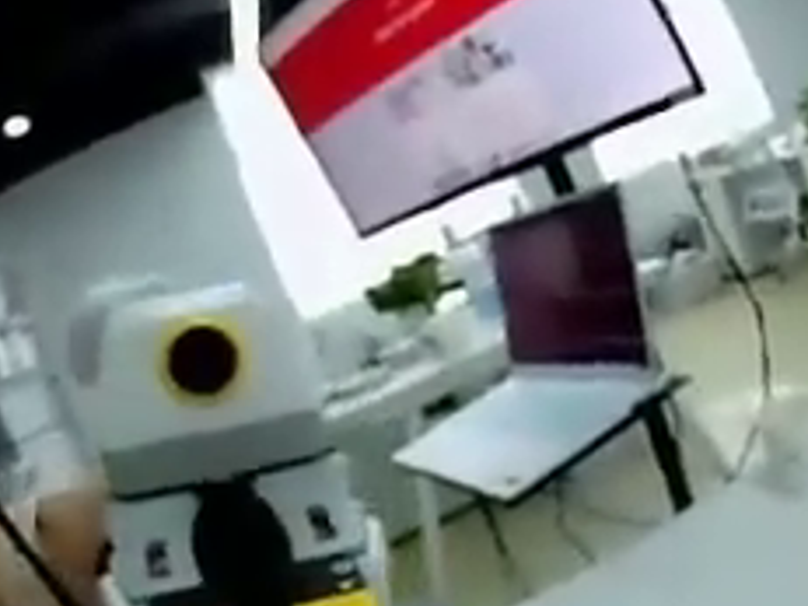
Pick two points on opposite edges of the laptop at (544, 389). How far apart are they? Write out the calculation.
Physical size ≈ 37.2 cm
Edge pixels: (498, 500), (622, 206)
Size in the image = √((622 − 498)² + (500 − 206)²) = 319 px
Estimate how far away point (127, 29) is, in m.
3.552
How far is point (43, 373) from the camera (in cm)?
298.7
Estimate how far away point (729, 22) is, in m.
4.889
